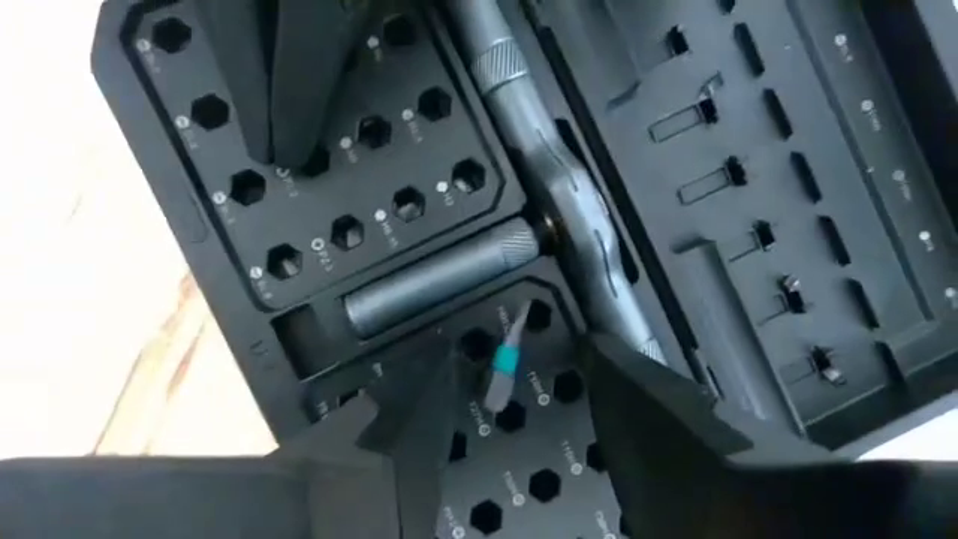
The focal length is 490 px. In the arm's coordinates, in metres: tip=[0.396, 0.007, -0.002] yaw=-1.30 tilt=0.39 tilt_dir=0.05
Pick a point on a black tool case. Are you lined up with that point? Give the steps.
Black tool case: at (756, 113)
Where the gripper would land: (525, 354)
Gap right in the image ≈ 0.059 m
Gap up in the image ≈ 0.058 m
Image right, in the arm's axes = (cos(yaw), sin(yaw)) = (cos(-1.30), sin(-1.30)) = (0.267, -0.964)
Image up, in the arm's axes = (-sin(yaw), cos(yaw)) = (0.964, 0.267)
Move = gap right × image right + gap up × image up = 0.059 × (0.267, -0.964) + 0.058 × (0.964, 0.267) = (0.072, -0.041) m
Goal = tip + move = (0.396, 0.007) + (0.072, -0.041) = (0.468, -0.034) m
Length of the move = √(0.072² + (-0.041)²) = 0.083 m
Lined up (within 0.02 m)? 0.083 ≥ 0.02, so no
